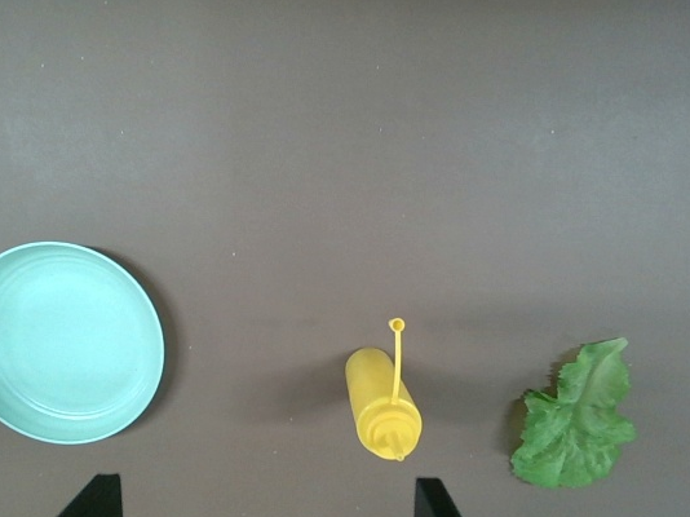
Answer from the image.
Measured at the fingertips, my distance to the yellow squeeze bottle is 8.0 inches.
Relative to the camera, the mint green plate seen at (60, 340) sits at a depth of 19.3 inches.
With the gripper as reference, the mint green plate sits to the left.
